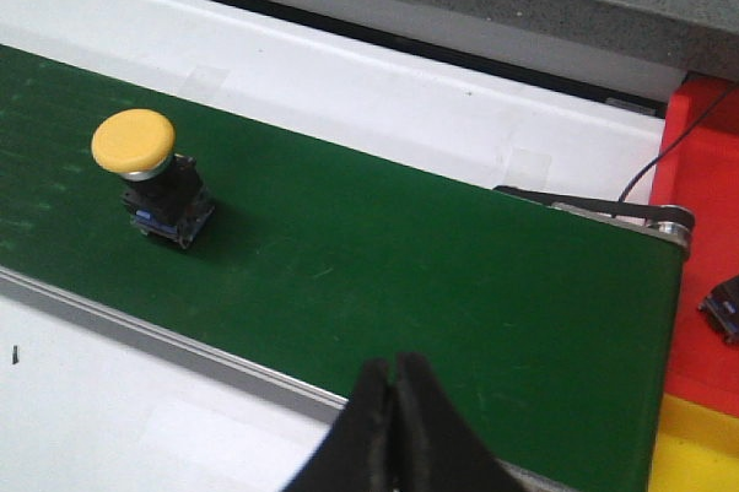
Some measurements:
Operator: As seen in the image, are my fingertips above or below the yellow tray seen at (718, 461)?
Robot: The fingertips appear above the yellow tray seen at (718, 461) in the image.
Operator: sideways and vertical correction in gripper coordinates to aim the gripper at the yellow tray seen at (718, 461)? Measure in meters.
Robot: You'd move 0.181 meters right and 0.166 meters down.
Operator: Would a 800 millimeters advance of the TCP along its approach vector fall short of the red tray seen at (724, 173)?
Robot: no
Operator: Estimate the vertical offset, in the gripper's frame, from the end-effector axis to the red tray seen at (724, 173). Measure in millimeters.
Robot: Move 40 millimeters down.
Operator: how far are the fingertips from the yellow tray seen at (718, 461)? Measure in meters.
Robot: 0.304 meters away.
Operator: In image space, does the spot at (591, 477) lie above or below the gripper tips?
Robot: In the picture, the spot at (591, 477) is below the gripper tips.
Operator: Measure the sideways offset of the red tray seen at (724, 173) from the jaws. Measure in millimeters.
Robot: I'd say 239 millimeters right.
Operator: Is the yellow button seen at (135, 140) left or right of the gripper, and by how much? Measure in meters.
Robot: From here, 0.122 meters left.
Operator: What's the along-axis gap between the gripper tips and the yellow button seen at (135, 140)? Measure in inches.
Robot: Around 7.2 inches to go.
